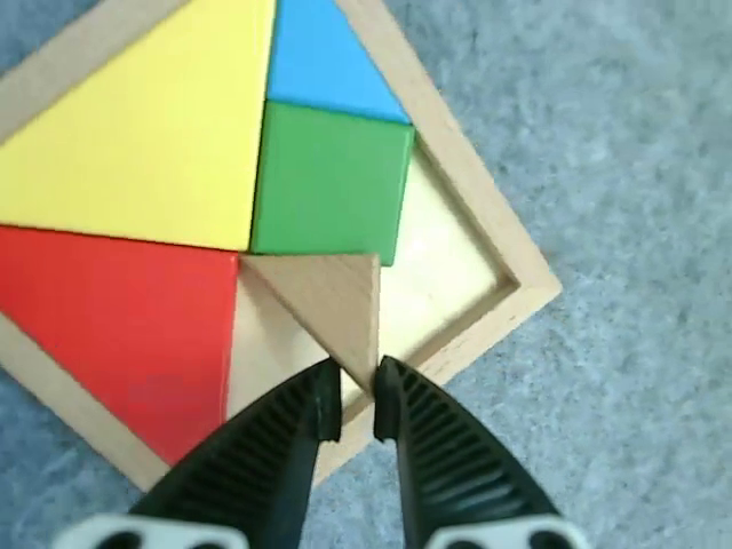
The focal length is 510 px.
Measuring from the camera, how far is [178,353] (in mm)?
130

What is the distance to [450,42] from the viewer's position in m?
0.13

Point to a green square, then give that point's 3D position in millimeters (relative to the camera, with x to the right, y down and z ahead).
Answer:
(333, 176), at (-12, -24, 127)

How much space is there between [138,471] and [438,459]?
0.288ft

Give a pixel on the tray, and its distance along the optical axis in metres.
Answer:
[463,160], 0.134 metres

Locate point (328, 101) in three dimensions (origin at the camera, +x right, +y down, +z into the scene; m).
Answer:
(-0.012, -0.042, 0.124)

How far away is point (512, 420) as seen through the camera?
0.16 metres

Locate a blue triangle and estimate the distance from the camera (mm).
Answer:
(321, 58), 121 mm

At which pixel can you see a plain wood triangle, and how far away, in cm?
(326, 297), 12.5 cm

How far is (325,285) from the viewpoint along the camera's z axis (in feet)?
0.41

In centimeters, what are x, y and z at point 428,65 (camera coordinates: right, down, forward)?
(1.2, -5.4, 13.3)

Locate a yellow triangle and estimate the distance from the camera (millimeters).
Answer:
(150,137), 118 millimeters

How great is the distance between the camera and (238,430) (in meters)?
0.10

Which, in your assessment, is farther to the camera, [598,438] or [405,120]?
[598,438]

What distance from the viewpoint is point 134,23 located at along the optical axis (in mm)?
113

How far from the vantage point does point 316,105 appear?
12.3 centimetres

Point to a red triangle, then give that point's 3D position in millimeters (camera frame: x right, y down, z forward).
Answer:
(116, 321), at (-64, 11, 125)

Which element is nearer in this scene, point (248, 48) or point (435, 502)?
point (435, 502)

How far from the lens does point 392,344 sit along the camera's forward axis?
148 mm

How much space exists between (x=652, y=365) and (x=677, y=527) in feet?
0.22

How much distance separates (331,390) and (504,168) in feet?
0.25

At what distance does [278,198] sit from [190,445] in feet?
0.23

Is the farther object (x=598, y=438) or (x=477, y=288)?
(x=598, y=438)
